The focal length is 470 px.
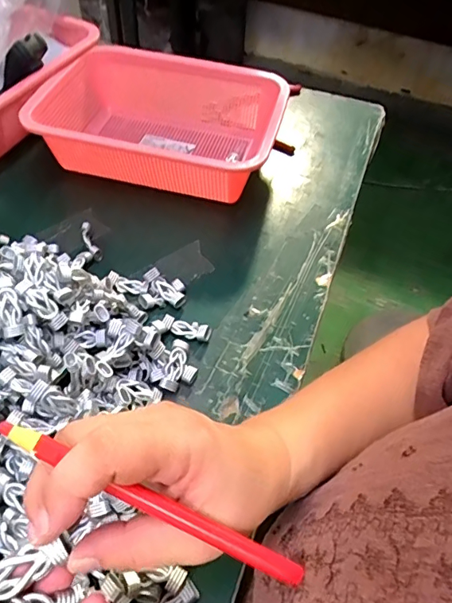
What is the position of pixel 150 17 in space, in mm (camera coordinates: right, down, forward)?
(-249, -931, 1545)

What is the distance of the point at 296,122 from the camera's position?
1.981ft

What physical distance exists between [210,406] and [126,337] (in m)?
0.088

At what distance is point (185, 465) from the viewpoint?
194 millimetres

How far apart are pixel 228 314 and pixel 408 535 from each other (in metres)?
0.277

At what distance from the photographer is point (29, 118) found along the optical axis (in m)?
0.479

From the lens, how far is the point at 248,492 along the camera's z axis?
0.214 metres

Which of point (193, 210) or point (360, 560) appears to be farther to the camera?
point (193, 210)

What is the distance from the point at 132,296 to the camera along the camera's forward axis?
1.443ft

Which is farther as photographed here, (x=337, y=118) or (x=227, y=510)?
(x=337, y=118)

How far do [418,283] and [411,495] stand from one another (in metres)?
1.465

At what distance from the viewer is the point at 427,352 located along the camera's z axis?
29.6cm

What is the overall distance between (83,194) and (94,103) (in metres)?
0.144

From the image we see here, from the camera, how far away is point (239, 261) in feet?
1.591

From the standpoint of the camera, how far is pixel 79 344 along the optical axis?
1.270ft

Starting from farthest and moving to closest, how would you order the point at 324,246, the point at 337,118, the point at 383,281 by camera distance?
the point at 383,281, the point at 337,118, the point at 324,246

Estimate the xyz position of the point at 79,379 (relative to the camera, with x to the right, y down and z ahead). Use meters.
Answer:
(-0.111, 0.059, 0.356)

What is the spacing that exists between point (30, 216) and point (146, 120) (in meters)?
0.200

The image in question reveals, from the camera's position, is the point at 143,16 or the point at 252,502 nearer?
the point at 252,502

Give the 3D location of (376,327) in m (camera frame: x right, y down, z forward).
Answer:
(0.416, 0.072, 1.307)

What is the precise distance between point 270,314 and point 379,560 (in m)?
0.273

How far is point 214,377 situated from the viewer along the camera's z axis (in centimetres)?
39.6

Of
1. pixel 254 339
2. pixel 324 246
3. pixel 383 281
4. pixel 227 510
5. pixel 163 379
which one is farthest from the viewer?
pixel 383 281
